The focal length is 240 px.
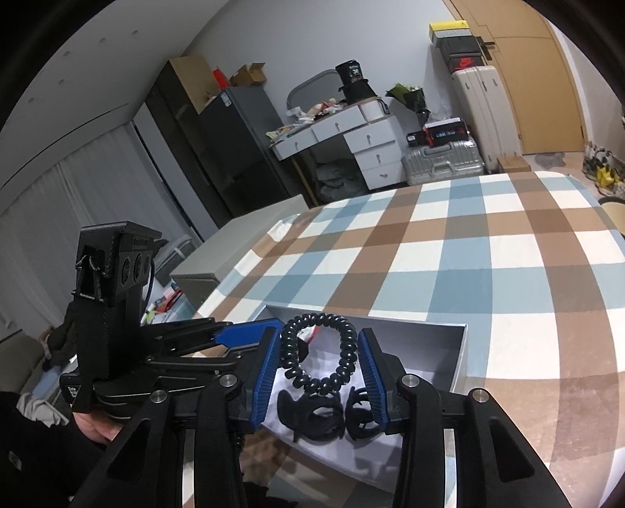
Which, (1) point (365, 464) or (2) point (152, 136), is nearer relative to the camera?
(1) point (365, 464)

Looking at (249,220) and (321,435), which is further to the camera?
(249,220)

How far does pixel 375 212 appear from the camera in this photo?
0.448 m

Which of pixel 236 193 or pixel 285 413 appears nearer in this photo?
pixel 285 413

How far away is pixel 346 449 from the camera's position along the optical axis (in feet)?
0.453

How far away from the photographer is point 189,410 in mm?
62

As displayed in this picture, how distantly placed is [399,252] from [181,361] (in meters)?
0.281

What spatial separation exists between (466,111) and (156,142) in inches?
129.46

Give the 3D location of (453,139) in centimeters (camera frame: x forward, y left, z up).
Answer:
(100.3, -71.8, 70.6)

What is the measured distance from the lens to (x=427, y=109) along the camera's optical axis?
1.413 metres

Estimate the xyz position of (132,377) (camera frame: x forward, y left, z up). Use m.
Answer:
(0.093, 0.102, -0.058)

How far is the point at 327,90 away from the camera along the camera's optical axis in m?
1.584

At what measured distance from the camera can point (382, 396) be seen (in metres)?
0.071

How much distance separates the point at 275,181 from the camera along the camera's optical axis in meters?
1.927

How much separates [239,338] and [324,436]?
101mm

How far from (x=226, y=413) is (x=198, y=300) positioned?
725 mm

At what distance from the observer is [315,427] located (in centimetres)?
14.0

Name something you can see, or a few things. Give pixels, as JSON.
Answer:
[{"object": "black coil hair tie", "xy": [344, 352]}]
